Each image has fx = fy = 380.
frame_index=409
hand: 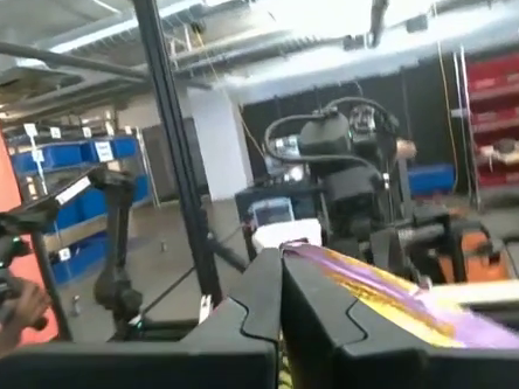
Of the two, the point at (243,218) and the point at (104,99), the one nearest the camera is the point at (243,218).
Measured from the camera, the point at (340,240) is 0.4 metres away.
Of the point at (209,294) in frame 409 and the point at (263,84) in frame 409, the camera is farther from the point at (263,84) in frame 409.
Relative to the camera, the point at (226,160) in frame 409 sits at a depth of 5.3 metres.
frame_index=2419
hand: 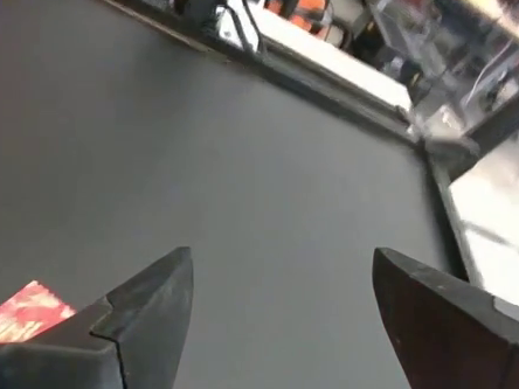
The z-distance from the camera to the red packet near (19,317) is 0.2 metres.
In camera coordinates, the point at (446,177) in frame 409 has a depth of 3.8 metres.
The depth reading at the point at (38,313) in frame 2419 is 0.2 metres.
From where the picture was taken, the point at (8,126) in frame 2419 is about 0.3 metres away.
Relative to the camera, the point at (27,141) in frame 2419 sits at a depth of 0.3 metres.
